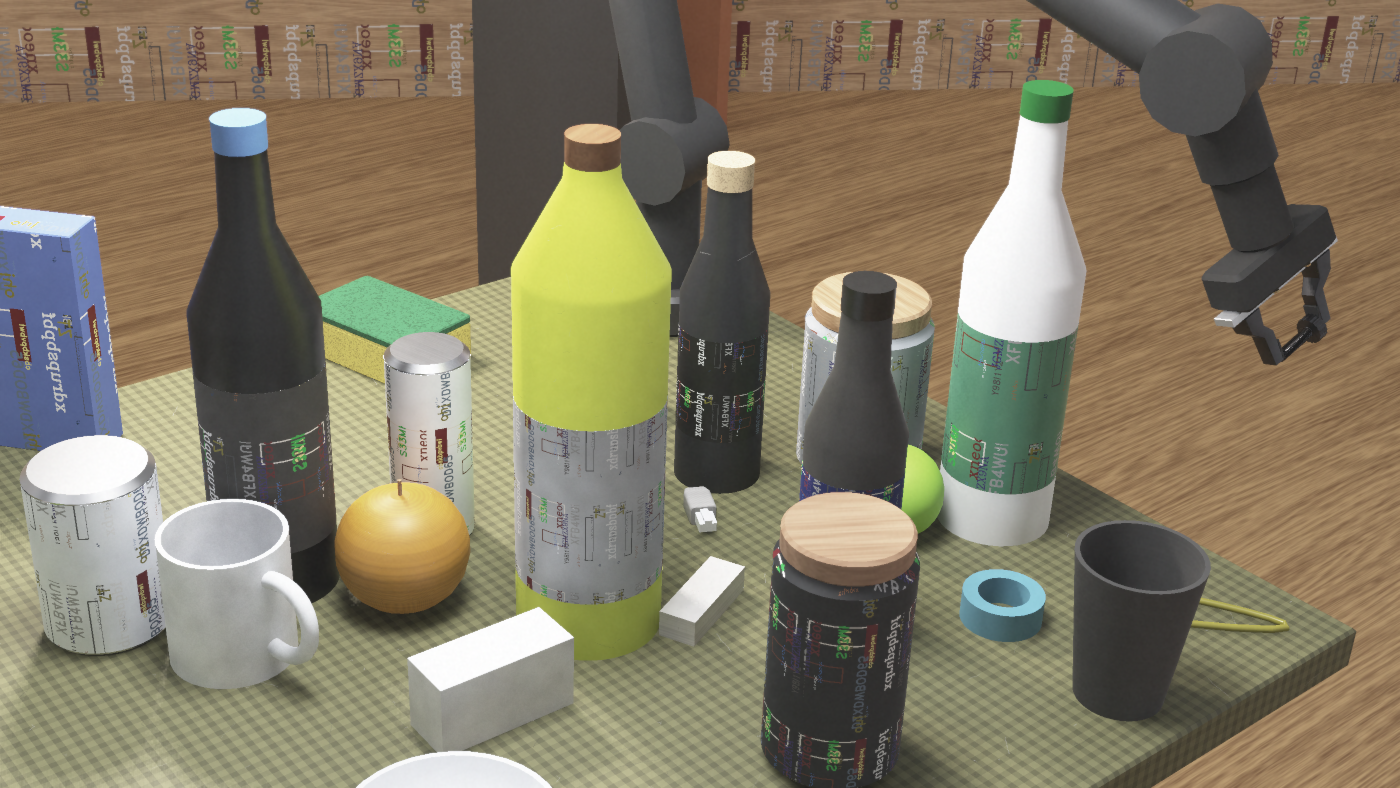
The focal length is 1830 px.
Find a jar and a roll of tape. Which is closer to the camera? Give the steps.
Jar: at (839, 640), depth ≈ 92.7 cm
Roll of tape: at (998, 617), depth ≈ 109.8 cm
Depths: 92.7 < 109.8
Closer: jar
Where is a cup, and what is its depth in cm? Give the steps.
Location: (1129, 621)
Edges: (1139, 719), (1143, 522)
Size in the image = √((1143 - 1139)² + (719 - 522)²) = 197 px
Real size ≈ 11.2 cm
Distance = focal length × real size / size in the image = 1830 × 11.2 / 197 = 104.0 cm
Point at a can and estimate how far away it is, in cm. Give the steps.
Location: (95, 543)
Edges: (81, 437), (117, 653)
Size in the image = √((117 - 81)² + (653 - 437)²) = 219 px
Real size ≈ 12.7 cm
Distance = focal length × real size / size in the image = 1830 × 12.7 / 219 = 106.1 cm
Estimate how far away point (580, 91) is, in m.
2.651
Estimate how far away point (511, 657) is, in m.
0.998
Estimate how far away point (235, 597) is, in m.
1.012
